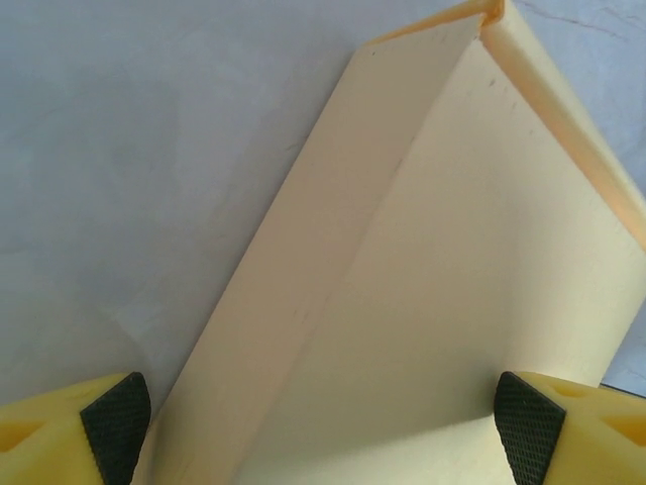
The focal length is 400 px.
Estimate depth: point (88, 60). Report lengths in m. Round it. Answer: Maybe 0.07 metres.
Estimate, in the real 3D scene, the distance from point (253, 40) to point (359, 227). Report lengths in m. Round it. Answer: Close to 0.05 metres.
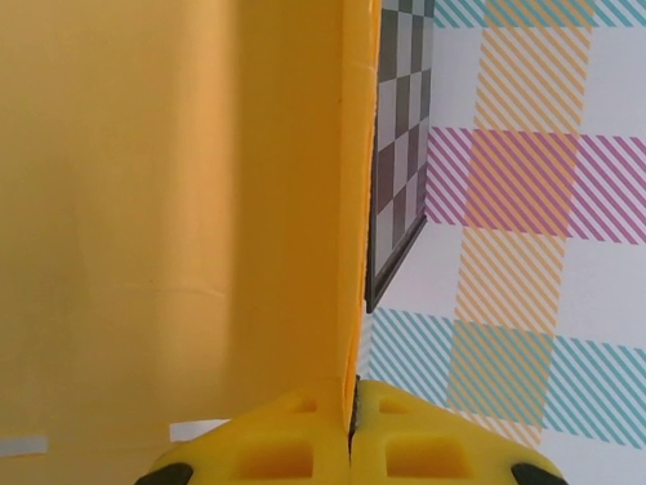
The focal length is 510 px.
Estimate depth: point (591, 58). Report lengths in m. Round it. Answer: Maybe 0.40 metres.
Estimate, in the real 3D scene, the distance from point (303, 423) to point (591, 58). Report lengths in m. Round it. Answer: Close to 0.43 metres.
